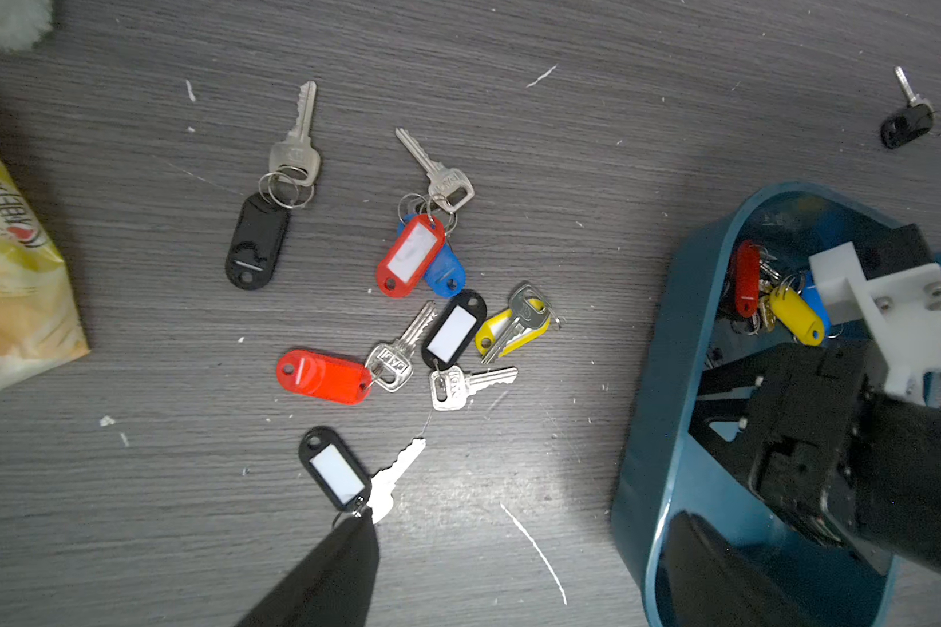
### Compared with the gripper, is the red-tagged key at (415, 250) farther left?
Yep

### To get to the yellow tag at (495, 324), what vertical direction in the photo does the black tag at (262, 219) need to move in?
down

### To bring the black tag at (262, 219) to the yellow tag at (495, 324), should the robot move it toward the left or the right side of the image?
right

### Which vertical image direction gets the gripper lined up with the red-tagged key at (415, 250)?
up

### Looking at this image, if the gripper moves 2 in forward, will the fingertips stop short of the yellow tag at (495, 324)?
Yep

